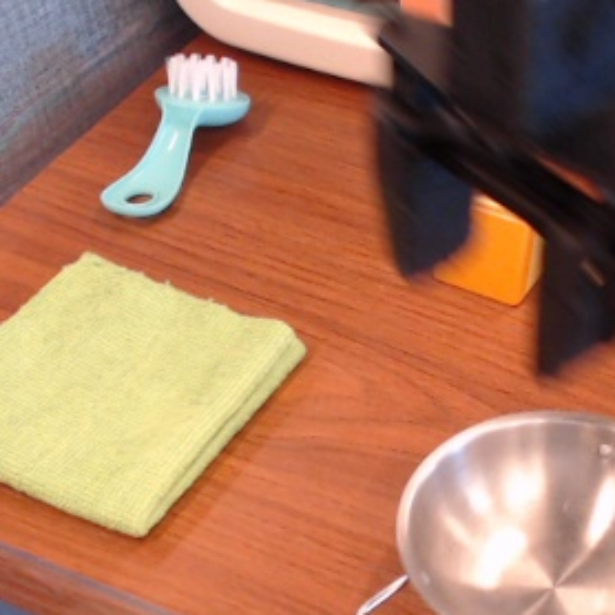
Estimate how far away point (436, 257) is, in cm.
36.6
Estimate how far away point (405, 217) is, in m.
0.350
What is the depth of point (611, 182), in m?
0.287
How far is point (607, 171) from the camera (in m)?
0.290
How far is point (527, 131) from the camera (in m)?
0.299
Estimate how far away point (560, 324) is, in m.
0.315
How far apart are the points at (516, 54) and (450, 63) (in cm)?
2.6
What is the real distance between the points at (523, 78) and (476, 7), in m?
0.018
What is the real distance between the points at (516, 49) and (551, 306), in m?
0.060
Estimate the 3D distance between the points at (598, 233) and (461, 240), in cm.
7.8
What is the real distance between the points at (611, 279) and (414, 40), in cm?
8.0
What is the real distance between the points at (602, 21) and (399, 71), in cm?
6.8
